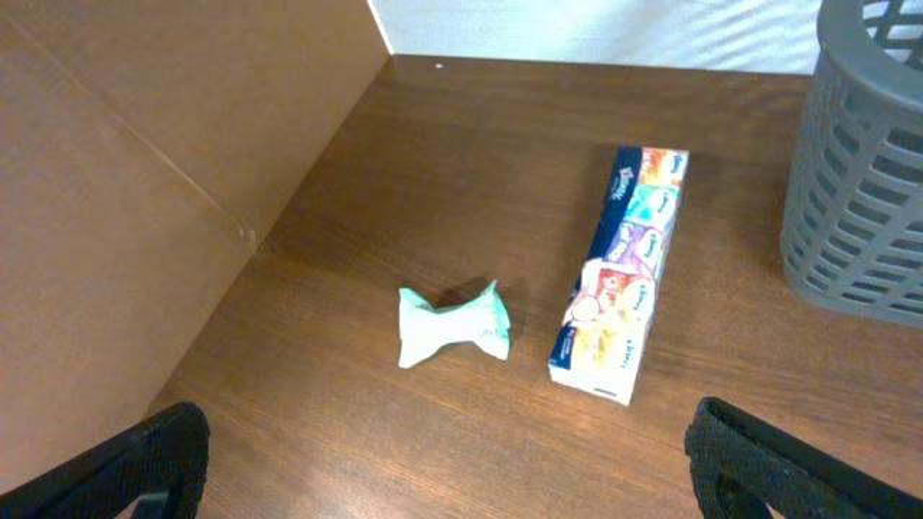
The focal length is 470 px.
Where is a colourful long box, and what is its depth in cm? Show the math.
Pixel: (594, 362)
Endpoints: (587, 259), (658, 278)
Span in the image = sqrt((658 - 587)**2 + (278 - 259)**2) = 73 px
Physical span ~ 6.6 cm
Distance from the camera = focal length * physical span / span in the image = 470 * 6.6 / 73 = 42.5 cm
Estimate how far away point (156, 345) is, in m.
0.566
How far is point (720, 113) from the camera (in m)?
0.574
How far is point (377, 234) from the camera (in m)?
0.621
